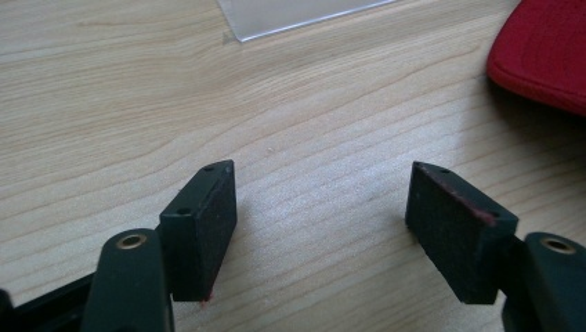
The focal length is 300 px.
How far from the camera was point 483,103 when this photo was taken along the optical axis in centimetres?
13.4

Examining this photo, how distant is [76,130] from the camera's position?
0.13 meters

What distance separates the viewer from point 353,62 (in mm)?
146

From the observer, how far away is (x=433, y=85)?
0.14 meters

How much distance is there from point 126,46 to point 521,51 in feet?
0.64

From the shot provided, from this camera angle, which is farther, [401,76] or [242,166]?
[401,76]

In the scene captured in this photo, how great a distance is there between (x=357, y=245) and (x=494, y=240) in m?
0.05

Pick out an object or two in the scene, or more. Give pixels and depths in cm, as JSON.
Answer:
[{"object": "cap", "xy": [546, 51], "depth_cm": 14.0}]

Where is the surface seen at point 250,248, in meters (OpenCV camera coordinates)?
(-0.015, 0.028, 0.102)

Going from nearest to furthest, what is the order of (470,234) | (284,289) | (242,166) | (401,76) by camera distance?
(470,234)
(284,289)
(242,166)
(401,76)

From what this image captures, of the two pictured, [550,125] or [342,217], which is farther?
[550,125]

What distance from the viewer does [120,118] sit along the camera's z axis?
0.13 m

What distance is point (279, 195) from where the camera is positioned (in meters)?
0.11

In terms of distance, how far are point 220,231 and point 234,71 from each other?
92mm

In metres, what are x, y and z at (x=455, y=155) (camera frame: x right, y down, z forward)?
(0.065, -0.005, 0.120)

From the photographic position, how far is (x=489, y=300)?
6.5 centimetres

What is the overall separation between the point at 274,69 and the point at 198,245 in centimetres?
10.3

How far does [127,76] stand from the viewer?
14.2 centimetres
